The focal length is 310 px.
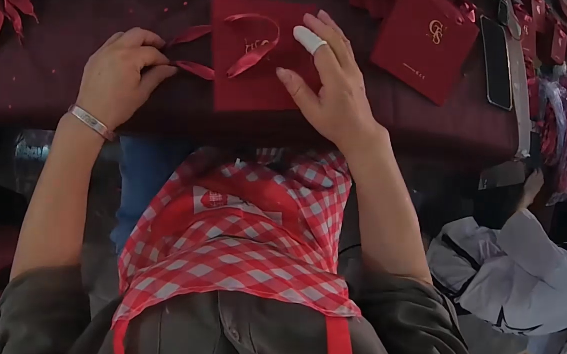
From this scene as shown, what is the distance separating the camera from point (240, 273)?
23.3cm

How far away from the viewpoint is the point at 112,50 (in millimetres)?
252

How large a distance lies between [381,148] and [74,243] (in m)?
0.348

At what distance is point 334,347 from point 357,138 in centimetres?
20.4

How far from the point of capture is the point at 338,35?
11.97 inches

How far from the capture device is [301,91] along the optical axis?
30.7cm

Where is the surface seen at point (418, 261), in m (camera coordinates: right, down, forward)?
(0.167, 0.100, 0.336)

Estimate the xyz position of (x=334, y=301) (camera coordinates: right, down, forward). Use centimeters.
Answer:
(4.6, 10.4, 24.2)

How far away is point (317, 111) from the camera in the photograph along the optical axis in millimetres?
311

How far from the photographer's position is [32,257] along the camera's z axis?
22.8 centimetres

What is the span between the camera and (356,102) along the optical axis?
0.985 feet

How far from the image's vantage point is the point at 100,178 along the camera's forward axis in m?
1.121

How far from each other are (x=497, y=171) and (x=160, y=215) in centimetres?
91.8

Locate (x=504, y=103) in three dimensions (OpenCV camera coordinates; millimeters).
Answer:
(408, -129, 437)

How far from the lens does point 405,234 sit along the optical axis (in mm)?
330
